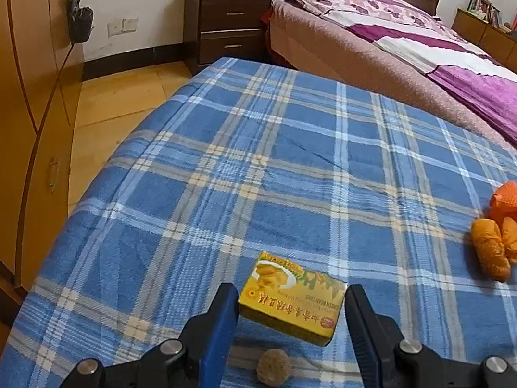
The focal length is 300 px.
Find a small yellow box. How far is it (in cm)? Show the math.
Position in the image: (286, 297)
Endpoints: (247, 281), (337, 316)
Size in pixels = √((337 − 247)² + (316 − 281)²) = 97 px
Real size ≈ 3.9 cm
Distance from the camera = focal length × real size / size in pixels = 300 × 3.9 / 97 = 12.1 cm
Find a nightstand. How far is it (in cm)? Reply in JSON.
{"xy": [221, 21], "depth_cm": 126.9}
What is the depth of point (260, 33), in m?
1.423
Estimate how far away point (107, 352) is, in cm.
11.8
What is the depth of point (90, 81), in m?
1.341
